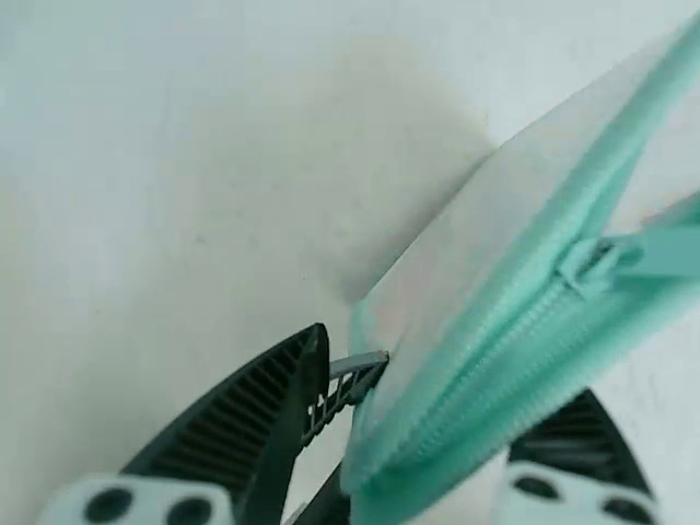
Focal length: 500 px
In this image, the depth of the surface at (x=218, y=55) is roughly 12.8 in.
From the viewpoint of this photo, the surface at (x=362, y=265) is 11.8 in away.
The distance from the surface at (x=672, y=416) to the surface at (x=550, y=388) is 9.2 in.
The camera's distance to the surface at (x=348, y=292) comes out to 11.8 in.
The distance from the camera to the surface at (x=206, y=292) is 13.0 in.
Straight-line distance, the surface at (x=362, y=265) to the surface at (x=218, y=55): 6.6 in.
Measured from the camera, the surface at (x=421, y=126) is 11.5 in away.
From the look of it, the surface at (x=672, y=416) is 10.3 in from the camera.
